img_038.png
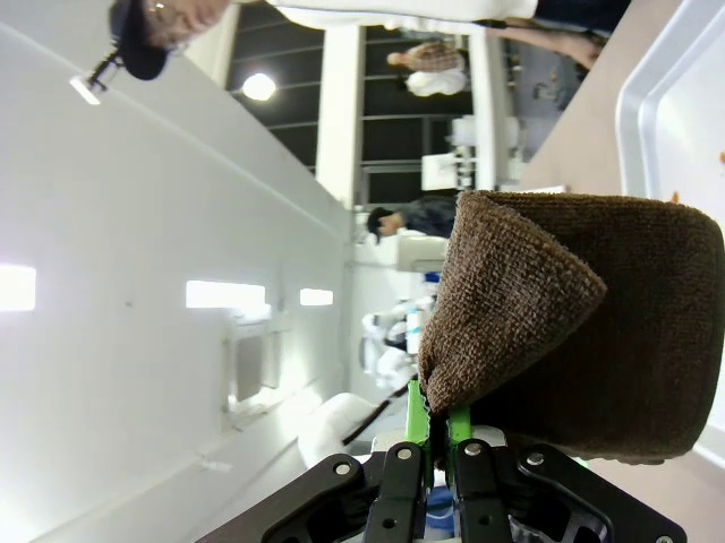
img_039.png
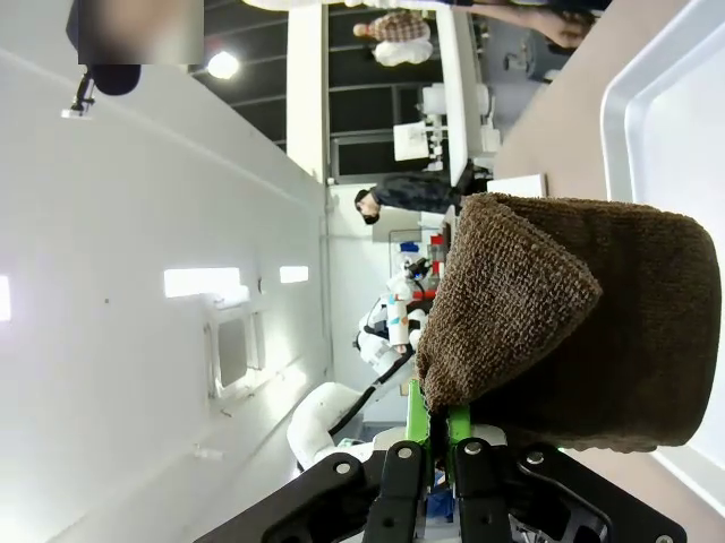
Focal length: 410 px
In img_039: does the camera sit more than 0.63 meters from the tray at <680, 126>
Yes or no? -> No
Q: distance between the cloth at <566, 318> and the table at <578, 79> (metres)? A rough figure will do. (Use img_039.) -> About 0.5 meters
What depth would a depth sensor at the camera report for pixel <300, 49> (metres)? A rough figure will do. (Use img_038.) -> About 5.8 meters
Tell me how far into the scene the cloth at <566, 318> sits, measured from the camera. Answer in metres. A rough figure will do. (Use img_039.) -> About 0.1 meters
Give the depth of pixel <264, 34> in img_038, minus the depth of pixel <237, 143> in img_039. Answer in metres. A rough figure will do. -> 2.4 meters
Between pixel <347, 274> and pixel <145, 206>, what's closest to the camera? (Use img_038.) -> Pixel <145, 206>
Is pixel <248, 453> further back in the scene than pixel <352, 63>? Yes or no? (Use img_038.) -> No
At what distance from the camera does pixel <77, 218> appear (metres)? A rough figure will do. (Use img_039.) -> About 1.6 meters
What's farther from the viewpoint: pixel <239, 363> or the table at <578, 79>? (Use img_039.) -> Pixel <239, 363>
